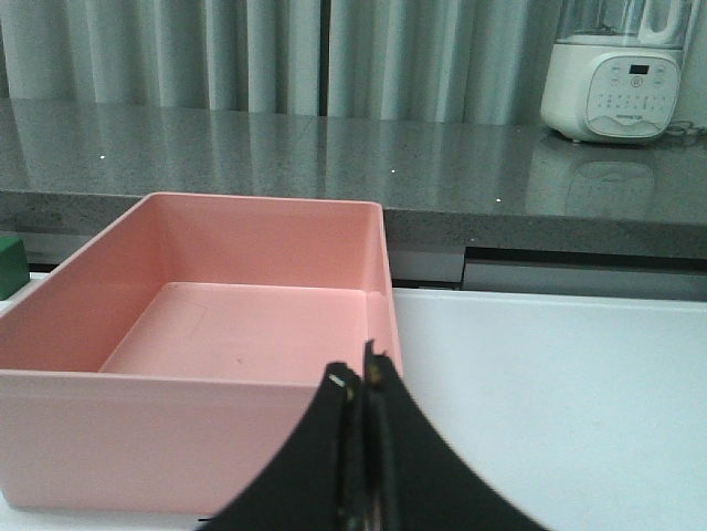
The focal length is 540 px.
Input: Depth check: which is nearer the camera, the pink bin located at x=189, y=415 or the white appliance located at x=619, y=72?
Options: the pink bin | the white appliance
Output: the pink bin
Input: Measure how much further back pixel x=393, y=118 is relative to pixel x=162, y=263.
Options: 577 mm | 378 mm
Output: 577 mm
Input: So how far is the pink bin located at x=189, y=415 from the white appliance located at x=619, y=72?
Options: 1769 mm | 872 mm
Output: 872 mm
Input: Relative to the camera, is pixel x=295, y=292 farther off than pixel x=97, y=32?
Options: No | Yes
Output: No
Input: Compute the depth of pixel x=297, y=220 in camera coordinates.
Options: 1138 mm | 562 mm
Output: 562 mm
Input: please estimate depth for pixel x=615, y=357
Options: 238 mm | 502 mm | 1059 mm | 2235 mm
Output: 502 mm
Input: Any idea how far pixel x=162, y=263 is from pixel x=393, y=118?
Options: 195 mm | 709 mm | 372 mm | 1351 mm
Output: 709 mm
